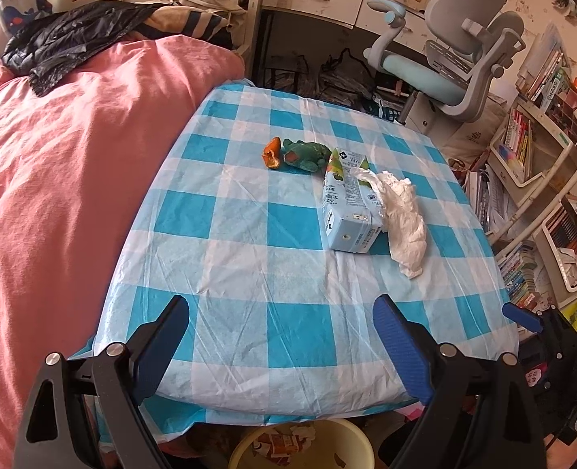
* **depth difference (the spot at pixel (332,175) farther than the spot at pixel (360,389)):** 97 mm
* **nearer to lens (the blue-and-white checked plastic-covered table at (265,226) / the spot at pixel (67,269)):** the spot at pixel (67,269)
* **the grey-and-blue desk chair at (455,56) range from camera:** 484 mm
